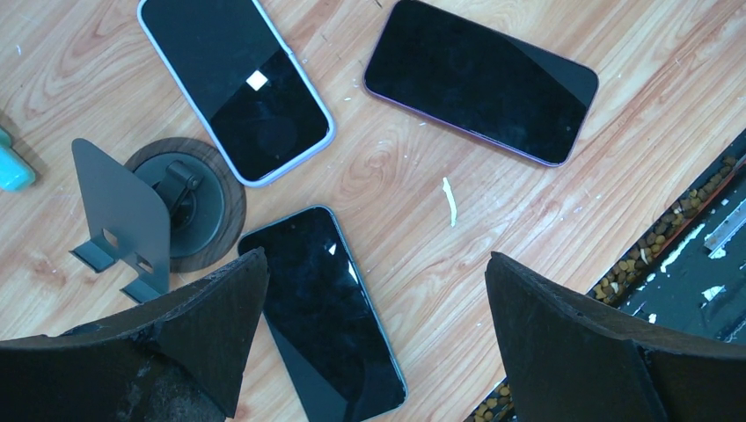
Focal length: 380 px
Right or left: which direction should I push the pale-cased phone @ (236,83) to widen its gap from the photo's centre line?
left
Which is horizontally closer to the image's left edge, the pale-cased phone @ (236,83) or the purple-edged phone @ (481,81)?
the pale-cased phone
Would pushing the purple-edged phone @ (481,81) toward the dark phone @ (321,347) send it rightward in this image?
no
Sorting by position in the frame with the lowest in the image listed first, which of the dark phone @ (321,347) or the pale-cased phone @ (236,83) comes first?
the dark phone
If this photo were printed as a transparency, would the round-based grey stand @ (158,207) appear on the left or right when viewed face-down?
right
